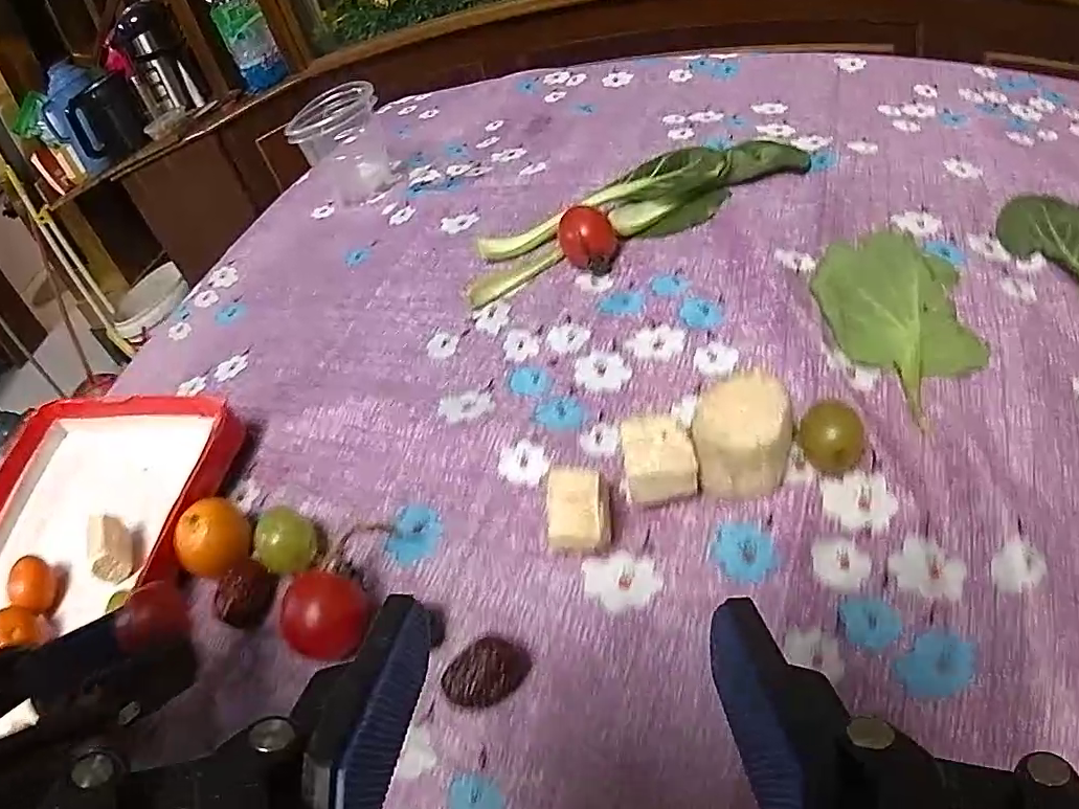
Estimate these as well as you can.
In reality, the pale cut block near (744, 420) is 3 cm wide.
The actual distance between the pale cut block near (744, 420) and the green fruit near (831, 429) is close to 3 cm.
The pale cut block near (744, 420) appears at a camera distance of 20 cm.
